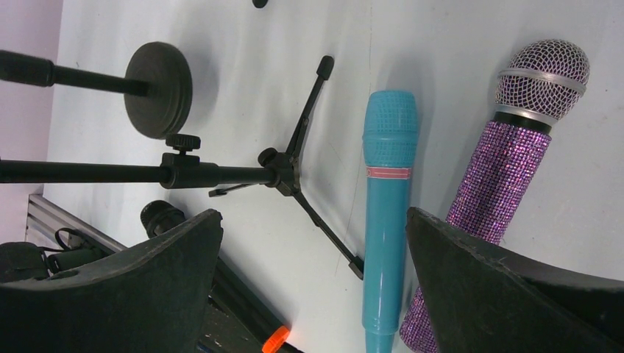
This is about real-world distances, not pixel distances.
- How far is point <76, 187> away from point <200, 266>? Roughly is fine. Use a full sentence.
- The distance separating point <76, 187> and point <200, 266> is roughly 611 millimeters.
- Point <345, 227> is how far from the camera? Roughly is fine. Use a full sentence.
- Point <345, 227> has a depth from the camera of 310 millimeters.
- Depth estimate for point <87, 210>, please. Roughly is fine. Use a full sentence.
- Point <87, 210> sits 562 millimeters from the camera.
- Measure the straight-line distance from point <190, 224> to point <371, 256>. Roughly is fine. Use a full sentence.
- As the crow flies, point <190, 224> to point <371, 256> is 182 millimeters.
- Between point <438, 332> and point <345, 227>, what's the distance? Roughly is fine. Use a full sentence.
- A string stretched from point <438, 332> to point <345, 227> would measure 198 millimeters.
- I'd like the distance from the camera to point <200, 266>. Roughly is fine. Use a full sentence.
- The camera sees point <200, 266> at a depth of 119 millimeters.
